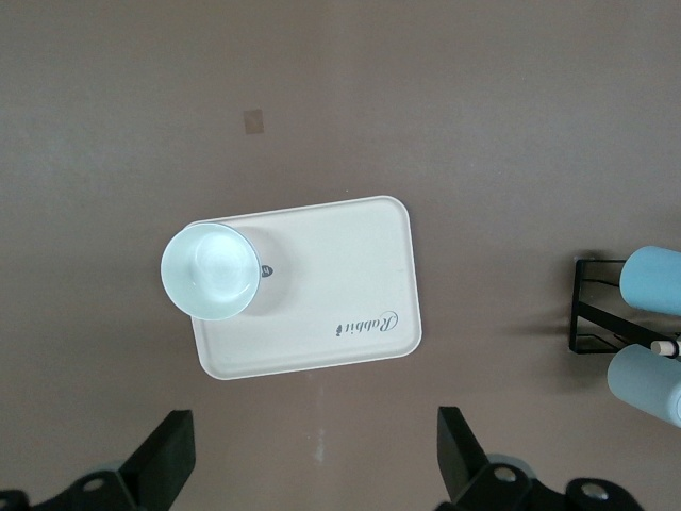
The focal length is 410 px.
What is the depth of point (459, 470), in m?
0.120
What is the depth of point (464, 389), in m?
0.583
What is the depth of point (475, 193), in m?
0.546
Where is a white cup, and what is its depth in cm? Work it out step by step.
Location: (212, 270)
Endpoints: (161, 271), (260, 271)
Size in the image = 260 - 161 = 99 px
Real size ≈ 11.9 cm
Depth = focal length * real size / size in the image = 410 * 11.9 / 99 = 49.3 cm
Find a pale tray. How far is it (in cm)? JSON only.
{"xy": [331, 282], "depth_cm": 55.9}
